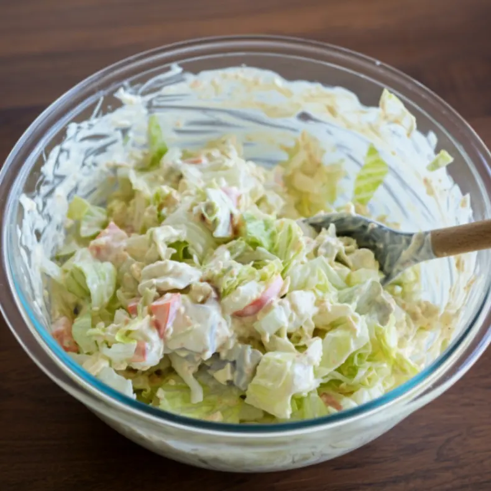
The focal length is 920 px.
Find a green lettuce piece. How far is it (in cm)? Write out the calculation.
Position in the image: (210, 404)
Endpoints: (156, 391), (262, 414)
Apparent size = √((262 - 156)² + (414 - 391)²) = 108 px
Real size ≈ 4.9 cm
Depth = focal length · real size / apparent size = 920 · 4.9 / 108 = 41.7 cm
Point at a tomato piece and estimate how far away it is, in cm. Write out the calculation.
Position in the image: (262, 298)
Endpoints: (238, 316), (282, 281)
Apparent size = √((282 - 238)² + (316 - 281)²) = 56 px
Real size ≈ 2.5 cm
Depth = focal length · real size / apparent size = 920 · 2.5 / 56 = 41.1 cm
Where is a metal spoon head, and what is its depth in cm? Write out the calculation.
Position in the image: (371, 240)
Endpoints: (306, 218), (415, 263)
Apparent size = √((415 - 306)² + (263 - 218)²) = 118 px
Real size ≈ 5.9 cm
Depth = focal length · real size / apparent size = 920 · 5.9 / 118 = 46.0 cm
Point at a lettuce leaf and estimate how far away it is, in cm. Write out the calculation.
Position in the image: (370, 176)
Endpoints: (360, 204), (378, 151)
Apparent size = √((378 - 360)² + (204 - 151)²) = 56 px
Real size ≈ 3.0 cm
Depth = focal length · real size / apparent size = 920 · 3.0 / 56 = 49.3 cm
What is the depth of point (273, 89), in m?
0.511
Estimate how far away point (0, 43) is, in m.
0.586
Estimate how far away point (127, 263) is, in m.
0.446
